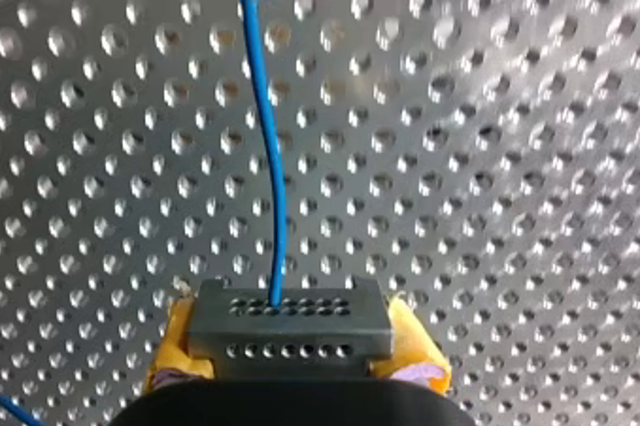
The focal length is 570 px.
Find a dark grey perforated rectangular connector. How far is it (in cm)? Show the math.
Position in the image: (318, 336)
Edge pixels: (189, 330), (389, 327)
Size in the image = sqrt((389 - 189)^2 + (330 - 327)^2) = 200 px
True size: about 4.0 cm
Depth = focal length * true size / size in the image = 570 * 4.0 / 200 = 11.4 cm
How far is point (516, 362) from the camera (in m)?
0.282
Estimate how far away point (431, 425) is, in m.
0.077
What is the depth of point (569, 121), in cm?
21.8
